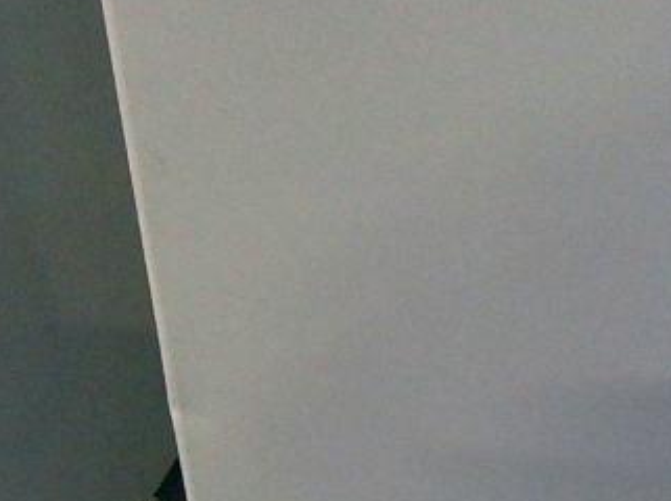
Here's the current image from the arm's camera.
> Depth estimate for the fridge at pixel (596, 161), please. (in mm) Tell me briefly.
I'd estimate 147 millimeters.
> What distance is the spot at (506, 26) from the camera at in mm? Tell me briefly.
It's 141 millimeters away.
> Compute the depth of the spot at (450, 318) in camera coordinates. (in mm) Tell me briefly.
The spot at (450, 318) sits about 163 millimeters away.
> How distant is the spot at (431, 207) from the spot at (657, 401) in mm? Tell me briefly.
Looks like 61 millimeters.
